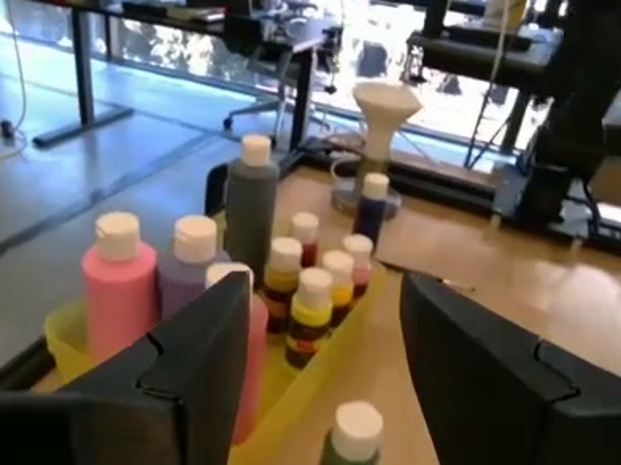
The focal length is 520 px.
### Is the separation between the yellow tray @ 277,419 and the tool tip below 120 millimeters?
Nope

### Euclidean distance, fingertips → the green bottle @ 351,454, in mm? Tell me briefly.
Distance from the fingertips to the green bottle @ 351,454: 221 millimeters.

